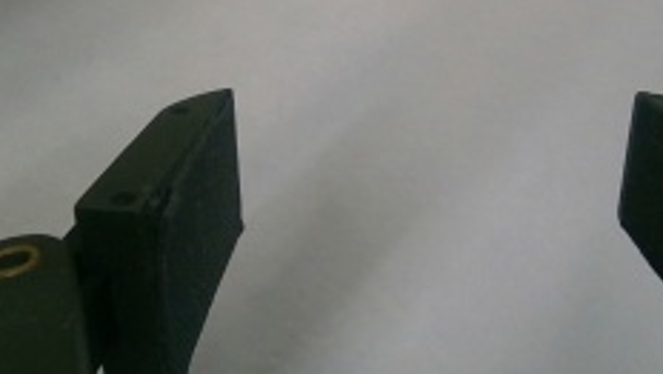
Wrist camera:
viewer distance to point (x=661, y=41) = 213 millimeters.
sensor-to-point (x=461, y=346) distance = 148 millimeters.
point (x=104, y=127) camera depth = 153 millimeters.
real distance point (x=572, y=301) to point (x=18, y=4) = 163 millimeters.
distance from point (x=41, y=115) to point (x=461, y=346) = 113 millimeters.
